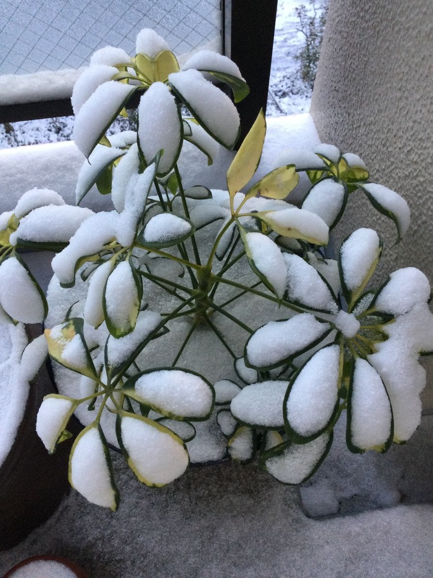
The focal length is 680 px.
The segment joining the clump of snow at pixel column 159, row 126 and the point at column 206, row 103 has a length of 52 mm.
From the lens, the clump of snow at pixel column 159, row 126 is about 656 mm away.
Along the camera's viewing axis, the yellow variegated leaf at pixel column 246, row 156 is 679 mm out.
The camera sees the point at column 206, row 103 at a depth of 664 mm.
